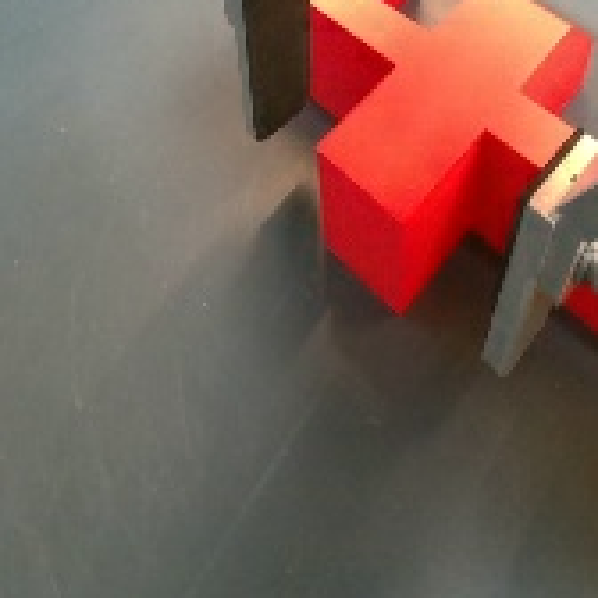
Say which is more distant from the camera: point (581, 1) or point (133, 364).
Answer: point (133, 364)
Say which is more distant from the camera: point (350, 87) or point (315, 371).
Answer: point (350, 87)
Say which is more distant from the camera: point (325, 58) or point (535, 258).
Answer: point (325, 58)
Looking at this photo, what's the depth of point (48, 144)? Answer in cm. Leave out the unit.
Answer: 20.4
